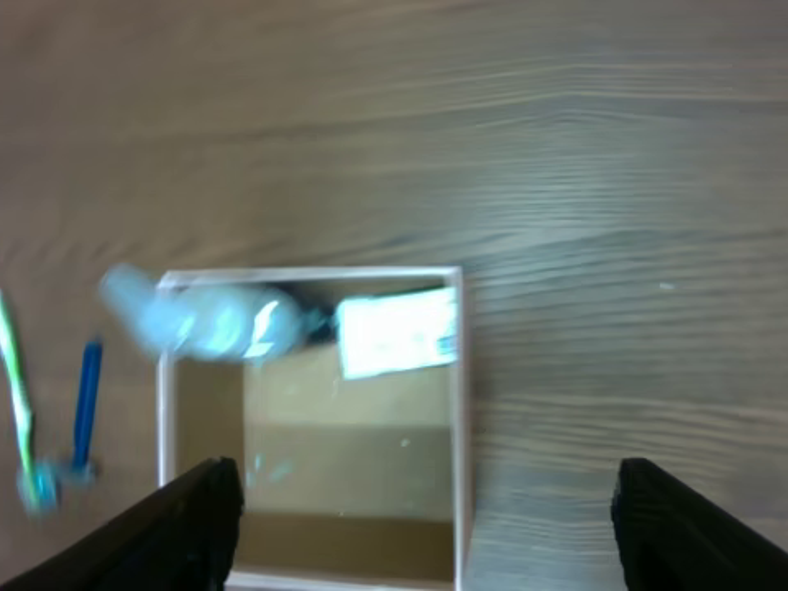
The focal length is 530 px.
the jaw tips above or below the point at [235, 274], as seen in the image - below
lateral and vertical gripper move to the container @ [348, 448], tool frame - 6 cm left, 21 cm down
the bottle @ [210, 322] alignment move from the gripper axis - 11 cm left, 6 cm down
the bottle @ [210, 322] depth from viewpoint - 29 cm
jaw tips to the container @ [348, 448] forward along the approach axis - 25 cm
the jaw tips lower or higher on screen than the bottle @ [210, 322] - lower
